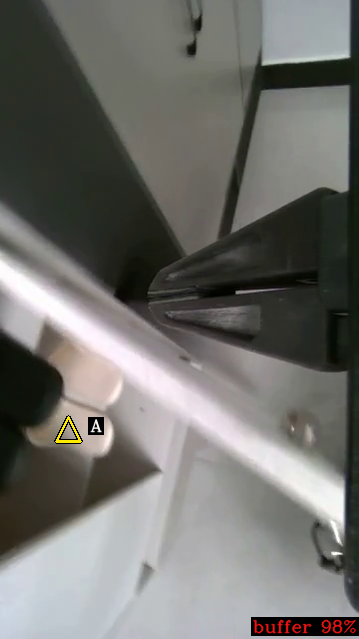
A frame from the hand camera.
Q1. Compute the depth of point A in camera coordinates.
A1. 573 millimetres.

